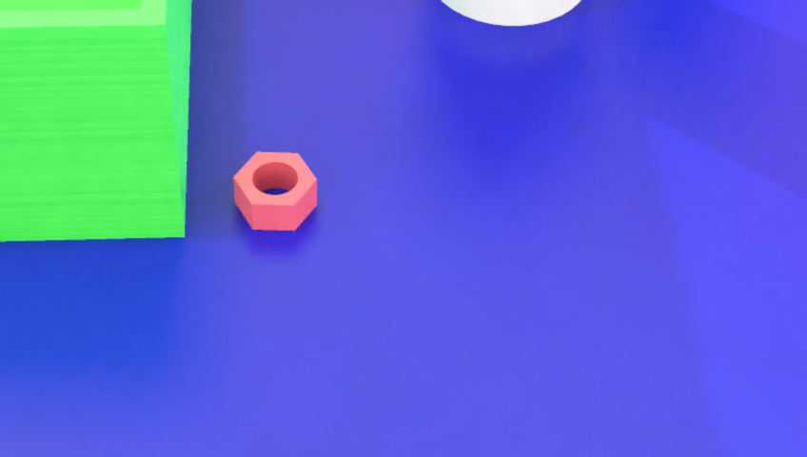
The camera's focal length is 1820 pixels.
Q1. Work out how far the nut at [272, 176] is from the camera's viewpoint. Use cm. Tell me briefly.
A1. Depth: 49.4cm.

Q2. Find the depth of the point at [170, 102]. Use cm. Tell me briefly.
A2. It's roughly 44.8cm from the lens.

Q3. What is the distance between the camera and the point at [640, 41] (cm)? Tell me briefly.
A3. Its depth is about 54.2cm.

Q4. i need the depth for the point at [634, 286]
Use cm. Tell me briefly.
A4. 47.8cm, roughly.

